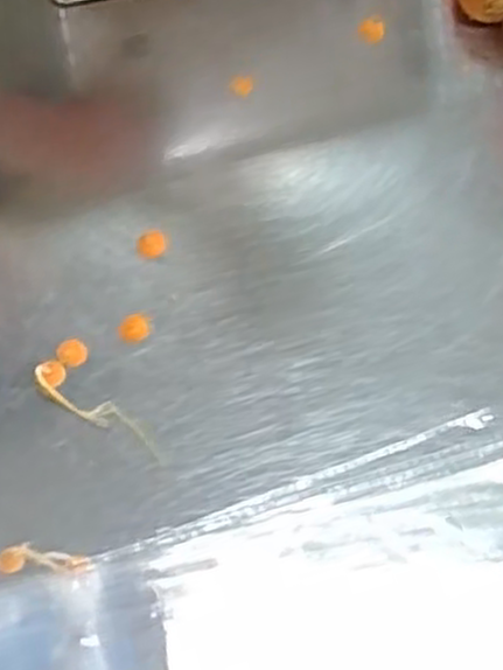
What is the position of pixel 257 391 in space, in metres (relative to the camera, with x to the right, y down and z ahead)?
(0.003, 0.025, 0.422)

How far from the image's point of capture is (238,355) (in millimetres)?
429

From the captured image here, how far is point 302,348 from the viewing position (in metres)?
0.433

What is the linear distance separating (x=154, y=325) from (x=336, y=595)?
5.59 inches

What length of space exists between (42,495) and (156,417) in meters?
0.058

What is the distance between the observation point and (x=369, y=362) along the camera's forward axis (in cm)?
43.2

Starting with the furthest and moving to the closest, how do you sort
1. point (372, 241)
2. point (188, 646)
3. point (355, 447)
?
1. point (372, 241)
2. point (355, 447)
3. point (188, 646)

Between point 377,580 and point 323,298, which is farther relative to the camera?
point 323,298

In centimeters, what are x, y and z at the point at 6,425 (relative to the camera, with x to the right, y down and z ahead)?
(-10.7, 3.9, 40.9)

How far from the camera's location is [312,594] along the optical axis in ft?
1.243

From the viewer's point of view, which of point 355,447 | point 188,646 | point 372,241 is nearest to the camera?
point 188,646

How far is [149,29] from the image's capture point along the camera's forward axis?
1.739ft

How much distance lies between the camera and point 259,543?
382 millimetres

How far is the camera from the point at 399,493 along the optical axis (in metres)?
0.399

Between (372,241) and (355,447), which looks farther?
(372,241)

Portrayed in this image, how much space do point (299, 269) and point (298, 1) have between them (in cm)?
18.6

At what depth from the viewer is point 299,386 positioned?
0.424 m

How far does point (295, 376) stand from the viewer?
0.427 meters

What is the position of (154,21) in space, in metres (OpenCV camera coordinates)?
(-0.057, -0.185, 0.530)

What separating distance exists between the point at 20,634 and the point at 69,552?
3.7 centimetres

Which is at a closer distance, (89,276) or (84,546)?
(84,546)

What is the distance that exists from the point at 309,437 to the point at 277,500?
33 mm

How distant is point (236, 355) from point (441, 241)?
0.399 ft
